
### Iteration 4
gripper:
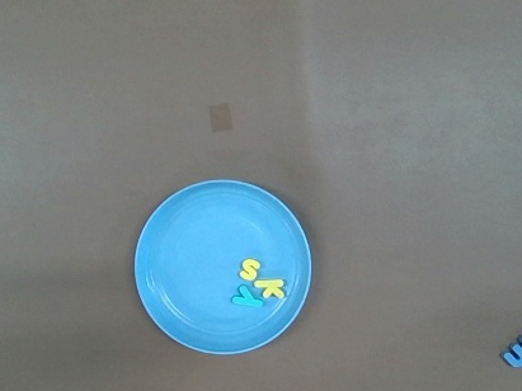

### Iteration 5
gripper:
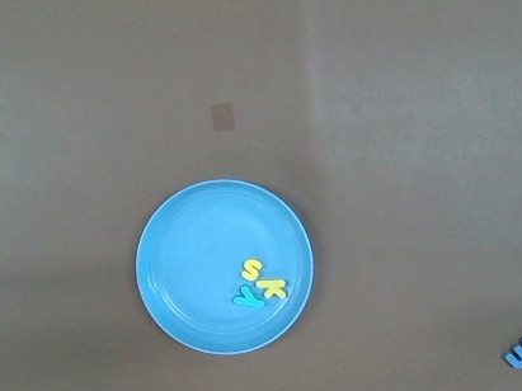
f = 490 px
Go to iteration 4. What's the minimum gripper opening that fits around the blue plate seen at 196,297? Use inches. 7.8
